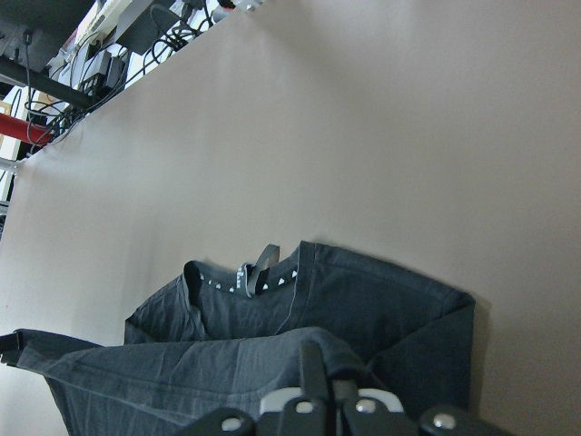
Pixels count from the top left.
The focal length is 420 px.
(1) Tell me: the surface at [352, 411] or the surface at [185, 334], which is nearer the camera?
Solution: surface at [352, 411]
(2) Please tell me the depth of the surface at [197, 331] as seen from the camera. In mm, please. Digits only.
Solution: 440
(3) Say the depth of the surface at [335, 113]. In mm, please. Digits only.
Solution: 414
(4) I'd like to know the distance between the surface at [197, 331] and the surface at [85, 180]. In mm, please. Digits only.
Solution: 639
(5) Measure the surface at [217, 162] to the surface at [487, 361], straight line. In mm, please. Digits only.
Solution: 396
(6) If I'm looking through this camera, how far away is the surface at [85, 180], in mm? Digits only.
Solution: 929
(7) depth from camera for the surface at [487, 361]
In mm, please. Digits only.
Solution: 248
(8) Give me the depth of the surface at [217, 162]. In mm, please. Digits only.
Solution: 543
